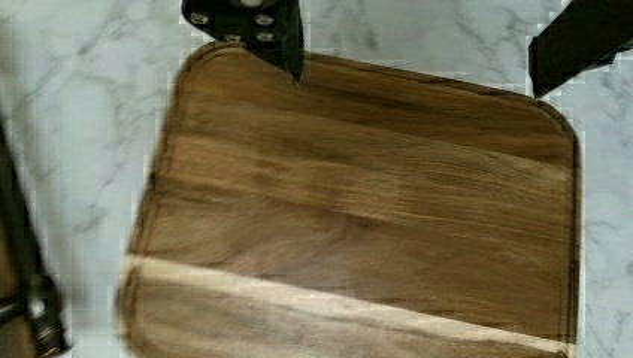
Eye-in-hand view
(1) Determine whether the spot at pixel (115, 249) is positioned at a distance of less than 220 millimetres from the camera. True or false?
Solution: False
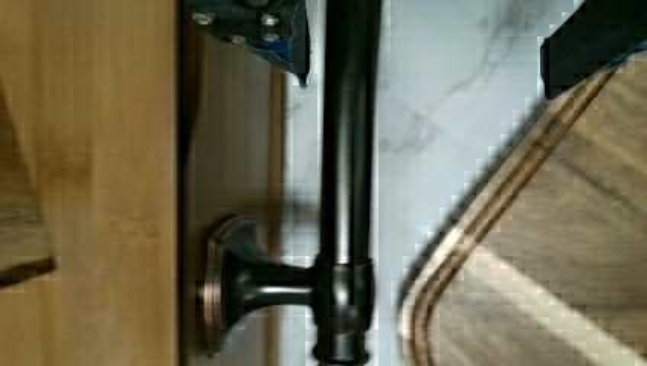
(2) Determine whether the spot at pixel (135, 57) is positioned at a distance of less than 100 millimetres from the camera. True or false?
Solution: False
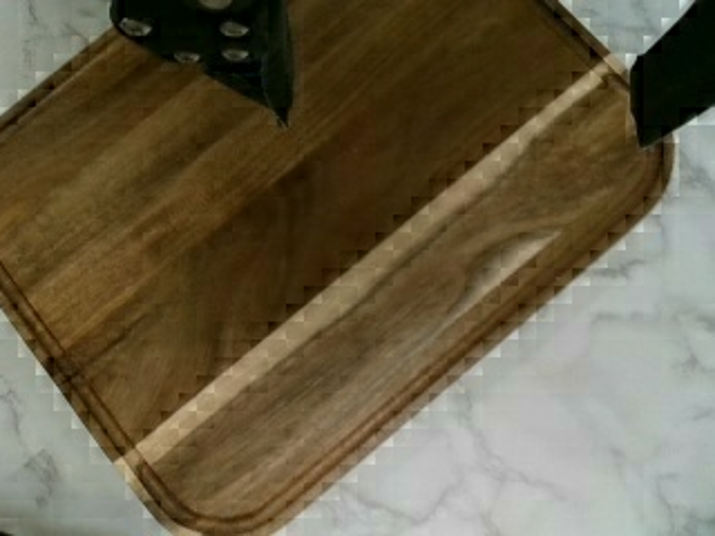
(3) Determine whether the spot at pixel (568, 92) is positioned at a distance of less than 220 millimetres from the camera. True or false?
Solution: False
